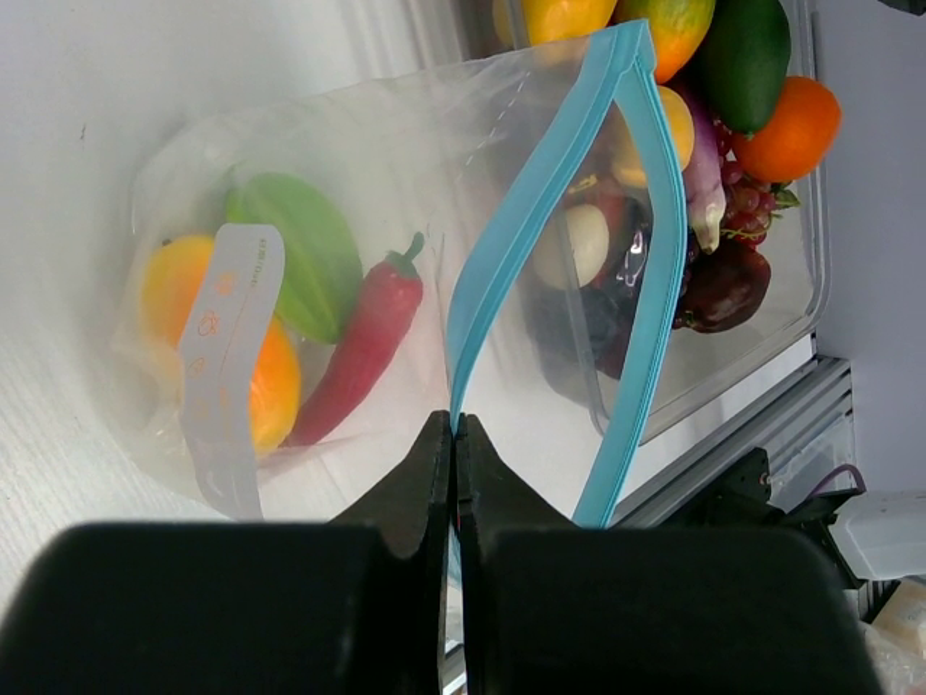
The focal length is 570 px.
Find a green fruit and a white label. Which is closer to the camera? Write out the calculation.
Green fruit: pixel (744, 54), depth: about 37.8 cm
White label: pixel (236, 300), depth: about 23.8 cm
Comparison: 23.8 < 37.8
Answer: white label
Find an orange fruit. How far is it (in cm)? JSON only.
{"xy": [786, 151], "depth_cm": 42.2}
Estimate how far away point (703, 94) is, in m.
0.411
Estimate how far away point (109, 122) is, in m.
0.282
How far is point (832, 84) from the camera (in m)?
0.616
